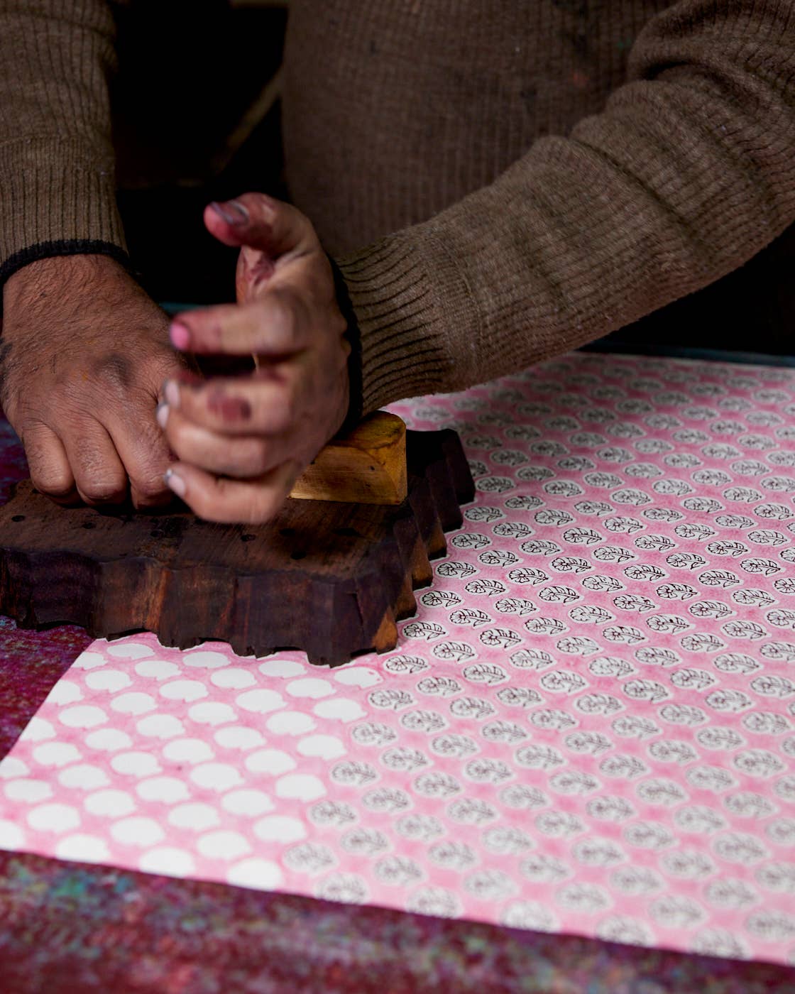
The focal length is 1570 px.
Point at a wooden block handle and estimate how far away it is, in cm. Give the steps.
Position in the image: (360, 465)
Edges: (290, 496), (404, 441)
Size in the image = sqrt((404 - 290)**2 + (496 - 441)**2) = 127 px
Actual size ~ 6.8 cm
Depth = focal length * actual size / size in the image = 1570 * 6.8 / 127 = 84.1 cm
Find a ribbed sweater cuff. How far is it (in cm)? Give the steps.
Position in the image: (407, 317)
Edges: (400, 236), (412, 395)
Size in the image = sqrt((412 - 400)**2 + (395 - 236)**2) = 159 px
Actual size ~ 8.8 cm
Depth = focal length * actual size / size in the image = 1570 * 8.8 / 159 = 86.9 cm
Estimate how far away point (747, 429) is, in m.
1.028
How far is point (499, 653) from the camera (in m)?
0.800
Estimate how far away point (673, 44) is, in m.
0.934
